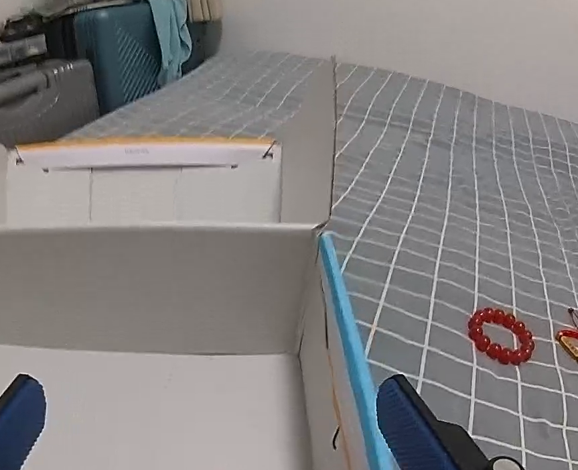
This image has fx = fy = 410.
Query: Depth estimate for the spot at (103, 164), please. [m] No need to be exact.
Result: approximately 0.45 m
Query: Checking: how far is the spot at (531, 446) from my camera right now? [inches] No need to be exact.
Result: approximately 10 in
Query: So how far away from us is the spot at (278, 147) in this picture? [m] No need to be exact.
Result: approximately 0.49 m
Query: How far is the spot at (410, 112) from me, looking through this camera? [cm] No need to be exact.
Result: approximately 90 cm
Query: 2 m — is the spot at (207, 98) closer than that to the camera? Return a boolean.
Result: true
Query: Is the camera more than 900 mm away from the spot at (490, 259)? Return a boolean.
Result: false
